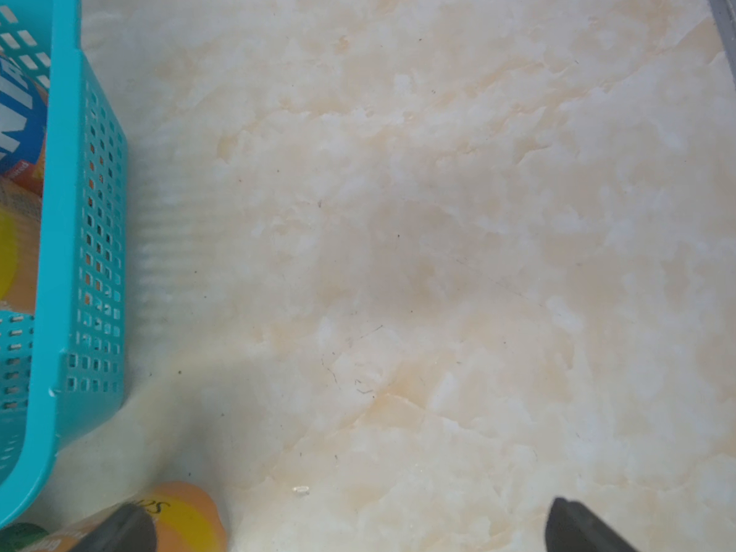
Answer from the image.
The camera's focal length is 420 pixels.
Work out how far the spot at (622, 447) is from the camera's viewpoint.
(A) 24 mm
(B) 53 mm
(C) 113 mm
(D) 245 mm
(D) 245 mm
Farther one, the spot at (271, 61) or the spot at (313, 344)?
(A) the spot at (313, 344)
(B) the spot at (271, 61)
(B) the spot at (271, 61)
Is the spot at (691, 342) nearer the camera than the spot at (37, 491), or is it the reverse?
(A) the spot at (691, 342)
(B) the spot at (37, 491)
(B) the spot at (37, 491)
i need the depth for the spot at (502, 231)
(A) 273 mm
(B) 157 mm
(A) 273 mm
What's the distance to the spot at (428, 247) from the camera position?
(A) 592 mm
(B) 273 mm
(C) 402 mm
(B) 273 mm
